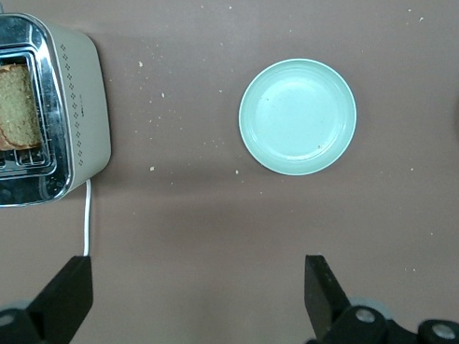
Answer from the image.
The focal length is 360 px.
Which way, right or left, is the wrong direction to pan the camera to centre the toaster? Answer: Right
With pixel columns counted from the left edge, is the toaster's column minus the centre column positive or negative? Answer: Negative
